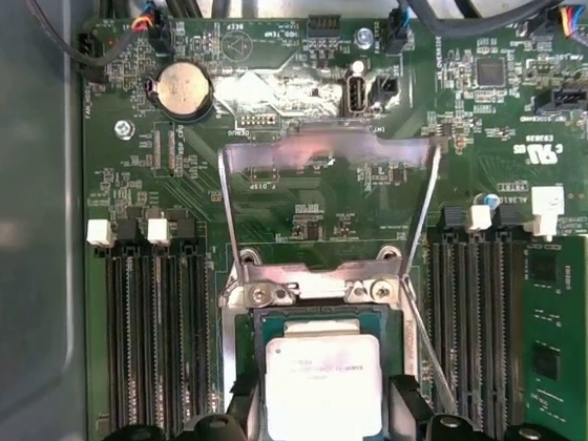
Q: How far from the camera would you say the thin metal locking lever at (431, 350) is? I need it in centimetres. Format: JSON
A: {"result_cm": 16.1}
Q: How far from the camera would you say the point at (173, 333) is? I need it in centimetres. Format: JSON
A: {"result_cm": 15.9}
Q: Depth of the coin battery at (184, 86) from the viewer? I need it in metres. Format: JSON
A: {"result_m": 0.158}
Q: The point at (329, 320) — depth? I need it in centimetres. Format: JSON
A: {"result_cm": 15.6}
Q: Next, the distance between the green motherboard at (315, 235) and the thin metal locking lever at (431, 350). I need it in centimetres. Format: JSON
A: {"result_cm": 6.4}
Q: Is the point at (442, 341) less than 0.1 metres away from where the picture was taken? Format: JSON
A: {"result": false}
